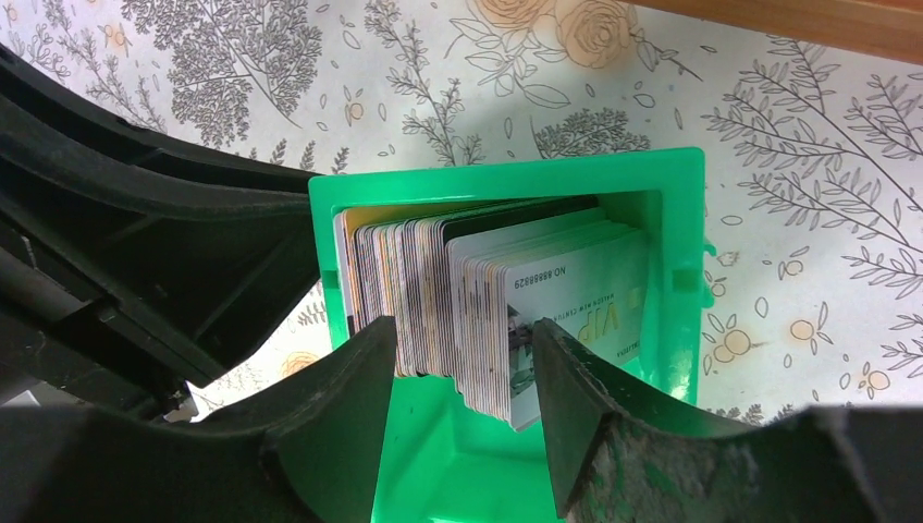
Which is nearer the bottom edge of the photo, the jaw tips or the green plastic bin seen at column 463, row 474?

The green plastic bin seen at column 463, row 474

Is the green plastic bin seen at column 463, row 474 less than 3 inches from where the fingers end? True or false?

False

